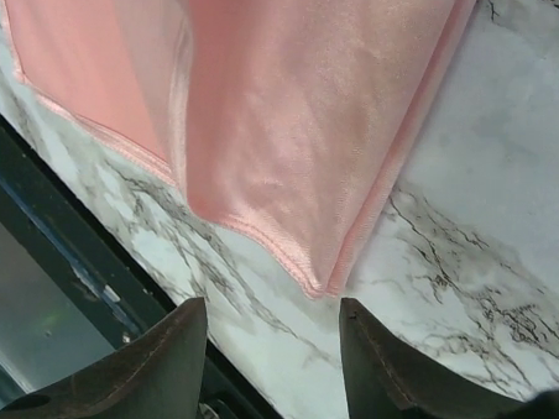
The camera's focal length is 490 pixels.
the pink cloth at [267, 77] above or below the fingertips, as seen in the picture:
Above.
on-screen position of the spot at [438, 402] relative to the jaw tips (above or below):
Below.
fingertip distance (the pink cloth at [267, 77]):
10.0 cm.
